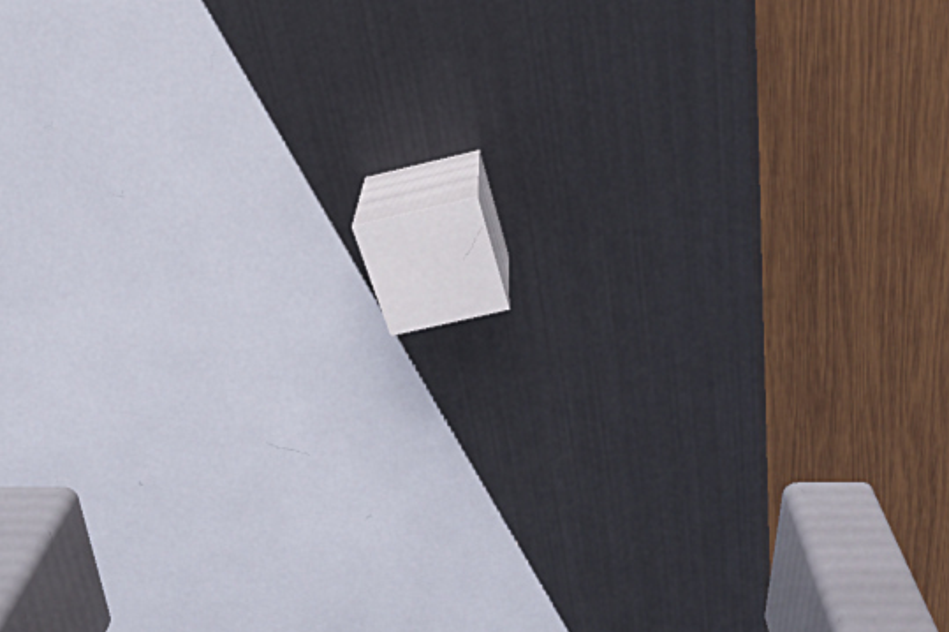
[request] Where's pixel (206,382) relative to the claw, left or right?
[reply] Left.
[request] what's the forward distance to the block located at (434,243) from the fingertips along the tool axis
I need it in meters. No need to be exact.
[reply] ~0.06 m.
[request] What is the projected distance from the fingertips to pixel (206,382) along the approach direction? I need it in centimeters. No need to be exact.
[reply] ~8 cm.
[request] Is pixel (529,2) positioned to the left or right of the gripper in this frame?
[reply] Right.
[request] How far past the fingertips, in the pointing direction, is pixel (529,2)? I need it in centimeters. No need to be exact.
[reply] ~8 cm.
